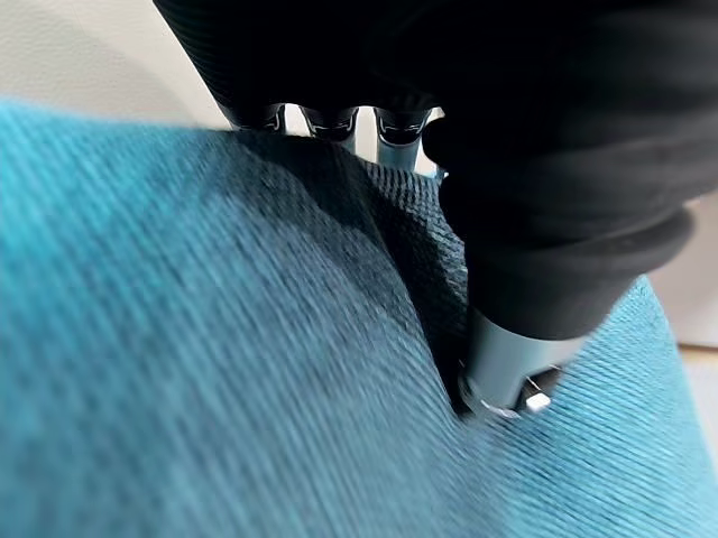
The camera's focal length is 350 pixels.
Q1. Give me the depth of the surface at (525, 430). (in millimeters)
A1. Approximately 93 millimeters.

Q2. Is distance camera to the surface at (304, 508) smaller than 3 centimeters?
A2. No.

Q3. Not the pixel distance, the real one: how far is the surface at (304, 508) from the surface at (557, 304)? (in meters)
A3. Approximately 0.052 meters.

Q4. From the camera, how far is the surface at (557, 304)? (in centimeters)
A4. Approximately 6.1 centimeters.

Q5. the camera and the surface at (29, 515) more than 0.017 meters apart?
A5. Yes.

